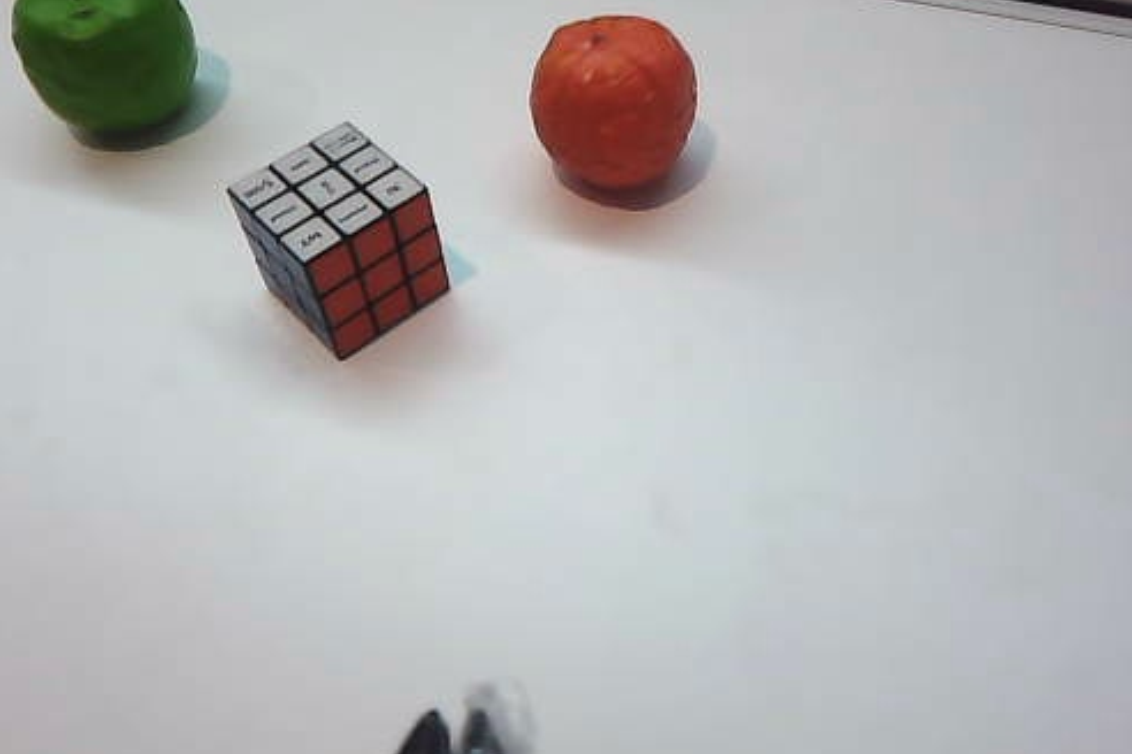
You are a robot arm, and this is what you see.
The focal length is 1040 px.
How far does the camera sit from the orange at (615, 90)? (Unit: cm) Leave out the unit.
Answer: 42
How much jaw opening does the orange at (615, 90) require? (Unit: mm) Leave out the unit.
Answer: 69
